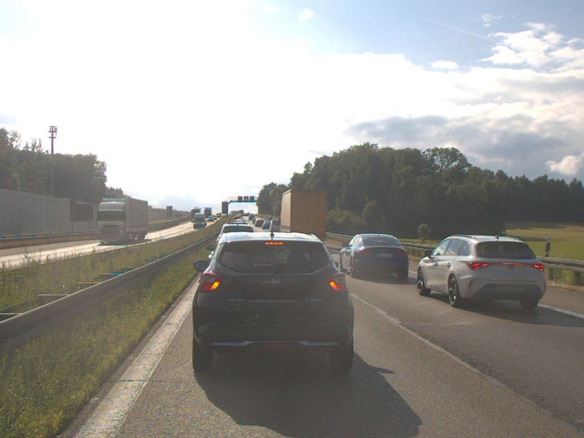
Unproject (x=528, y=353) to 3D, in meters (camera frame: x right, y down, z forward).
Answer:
(2.97, 1.61, 9.19)

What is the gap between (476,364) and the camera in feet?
27.6

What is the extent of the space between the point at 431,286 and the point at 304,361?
372 inches

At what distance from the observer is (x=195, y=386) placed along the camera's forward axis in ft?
24.1

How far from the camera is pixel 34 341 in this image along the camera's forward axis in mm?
6615

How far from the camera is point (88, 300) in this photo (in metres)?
9.55

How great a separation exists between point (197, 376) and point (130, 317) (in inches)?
140

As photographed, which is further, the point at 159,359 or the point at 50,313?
the point at 159,359

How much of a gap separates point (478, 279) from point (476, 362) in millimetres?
5808

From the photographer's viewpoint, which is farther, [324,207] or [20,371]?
[324,207]

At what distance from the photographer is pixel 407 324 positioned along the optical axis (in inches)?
473

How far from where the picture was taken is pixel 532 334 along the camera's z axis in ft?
36.2

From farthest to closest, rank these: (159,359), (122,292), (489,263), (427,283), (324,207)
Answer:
(324,207) → (427,283) → (489,263) → (122,292) → (159,359)

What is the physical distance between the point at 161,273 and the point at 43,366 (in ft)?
39.4

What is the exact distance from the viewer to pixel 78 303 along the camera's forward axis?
910cm

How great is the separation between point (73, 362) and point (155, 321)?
475 centimetres

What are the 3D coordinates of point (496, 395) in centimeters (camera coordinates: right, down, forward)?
(188, 155, 673)

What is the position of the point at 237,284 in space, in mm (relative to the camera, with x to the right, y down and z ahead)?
(-559, 651, 7509)

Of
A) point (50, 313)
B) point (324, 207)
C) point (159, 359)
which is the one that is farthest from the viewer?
point (324, 207)

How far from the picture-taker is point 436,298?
54.8 feet

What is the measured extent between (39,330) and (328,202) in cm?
4446

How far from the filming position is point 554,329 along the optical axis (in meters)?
11.6
